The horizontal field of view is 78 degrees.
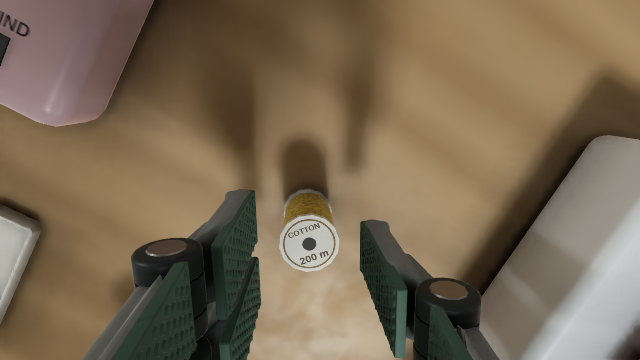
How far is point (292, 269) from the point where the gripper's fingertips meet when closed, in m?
0.095

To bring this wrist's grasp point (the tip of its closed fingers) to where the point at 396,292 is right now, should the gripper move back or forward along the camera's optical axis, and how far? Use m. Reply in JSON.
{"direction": "back", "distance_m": 0.044}

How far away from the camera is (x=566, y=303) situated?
8.00 inches

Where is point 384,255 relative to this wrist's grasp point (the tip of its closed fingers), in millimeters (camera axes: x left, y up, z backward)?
(-29, 9, 20)

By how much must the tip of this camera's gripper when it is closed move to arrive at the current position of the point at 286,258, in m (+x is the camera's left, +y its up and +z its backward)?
(0.013, -0.002, -0.030)

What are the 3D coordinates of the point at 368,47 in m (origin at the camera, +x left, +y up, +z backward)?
(-0.029, 0.079, -0.233)

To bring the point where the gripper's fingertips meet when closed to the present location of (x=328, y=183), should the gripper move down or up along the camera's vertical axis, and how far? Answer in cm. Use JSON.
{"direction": "up", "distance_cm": 3.6}

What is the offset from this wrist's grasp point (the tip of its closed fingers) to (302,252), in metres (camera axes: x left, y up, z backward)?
(0.005, 0.001, -0.030)

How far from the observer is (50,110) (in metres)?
0.182

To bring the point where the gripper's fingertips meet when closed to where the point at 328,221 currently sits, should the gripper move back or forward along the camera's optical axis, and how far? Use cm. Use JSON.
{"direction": "forward", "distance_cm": 2.8}

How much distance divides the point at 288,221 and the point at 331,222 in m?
0.024

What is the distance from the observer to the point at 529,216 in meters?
0.262

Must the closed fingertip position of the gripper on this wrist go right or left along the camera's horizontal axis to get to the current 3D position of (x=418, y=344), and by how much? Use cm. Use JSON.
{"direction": "right", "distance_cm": 3.5}

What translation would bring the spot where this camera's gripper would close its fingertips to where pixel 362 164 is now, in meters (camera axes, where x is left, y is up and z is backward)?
(-0.031, 0.048, -0.077)

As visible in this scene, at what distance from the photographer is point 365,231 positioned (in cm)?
18.1

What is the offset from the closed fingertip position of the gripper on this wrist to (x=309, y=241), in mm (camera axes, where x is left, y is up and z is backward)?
(1, 7, -28)

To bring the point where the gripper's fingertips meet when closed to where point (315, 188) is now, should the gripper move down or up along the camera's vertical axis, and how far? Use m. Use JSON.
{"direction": "up", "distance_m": 0.033}

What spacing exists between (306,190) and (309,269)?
5.9 centimetres

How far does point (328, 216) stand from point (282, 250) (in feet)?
0.105

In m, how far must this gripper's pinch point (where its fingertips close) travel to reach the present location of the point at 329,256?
0.032
